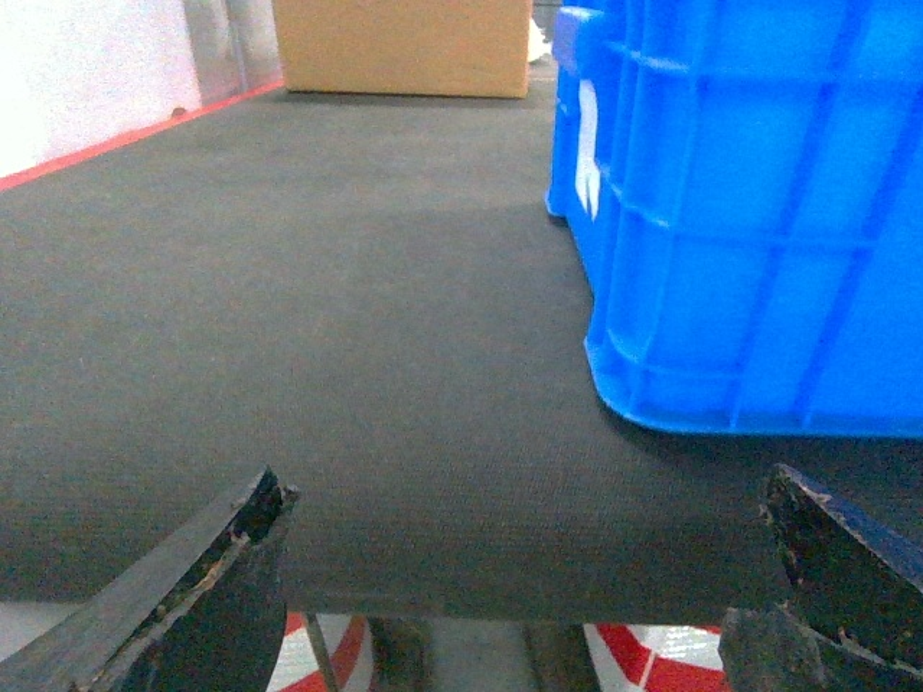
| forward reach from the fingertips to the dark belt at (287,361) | 0.18 m |
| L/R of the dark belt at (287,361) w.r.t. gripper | left |
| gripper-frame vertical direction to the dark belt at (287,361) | down |
